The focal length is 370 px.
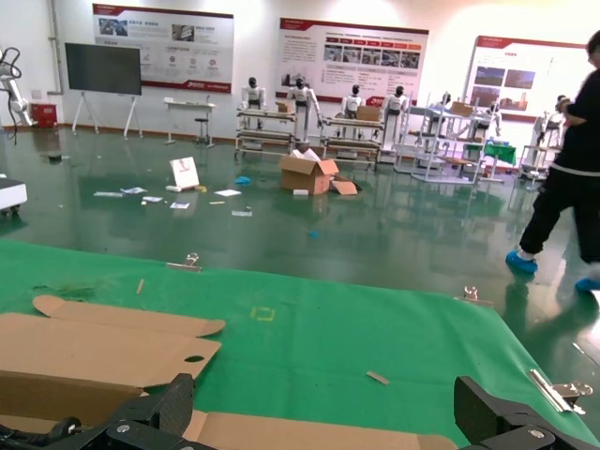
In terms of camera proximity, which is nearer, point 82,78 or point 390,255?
point 390,255

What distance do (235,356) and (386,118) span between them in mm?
5338

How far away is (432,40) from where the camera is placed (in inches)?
200.30

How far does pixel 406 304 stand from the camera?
0.71 metres

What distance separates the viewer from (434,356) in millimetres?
560

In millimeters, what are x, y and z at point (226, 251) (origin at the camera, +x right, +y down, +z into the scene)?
(-550, 177, 2681)

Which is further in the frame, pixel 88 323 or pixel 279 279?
pixel 279 279

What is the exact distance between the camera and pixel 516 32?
4869 millimetres

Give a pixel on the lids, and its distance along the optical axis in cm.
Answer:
[95,352], 45.7 cm

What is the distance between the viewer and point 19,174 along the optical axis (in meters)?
3.99

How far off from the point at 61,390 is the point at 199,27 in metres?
6.39

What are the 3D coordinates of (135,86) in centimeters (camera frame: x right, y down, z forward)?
(-276.3, -233.7, 604.9)

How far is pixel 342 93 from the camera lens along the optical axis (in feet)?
18.55

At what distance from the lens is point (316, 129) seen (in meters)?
6.07

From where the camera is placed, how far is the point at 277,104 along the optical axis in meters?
5.90

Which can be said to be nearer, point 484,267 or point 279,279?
point 279,279

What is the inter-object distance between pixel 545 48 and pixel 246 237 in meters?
4.69

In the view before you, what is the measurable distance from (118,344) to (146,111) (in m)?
6.57
